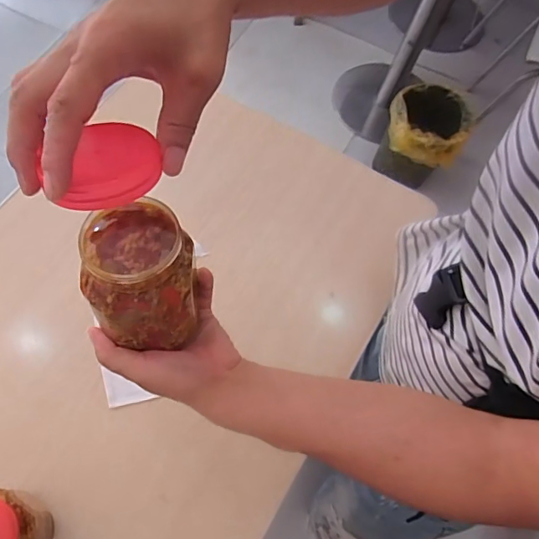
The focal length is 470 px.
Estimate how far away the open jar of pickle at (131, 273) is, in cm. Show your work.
Opposite edges: (142, 197), (142, 351)
Physical size ≈ 11.0 cm
Apparent size = 351 - 197 = 154 px
Distance = focal length · physical size / apparent size = 470 · 11.0 / 154 = 33.6 cm
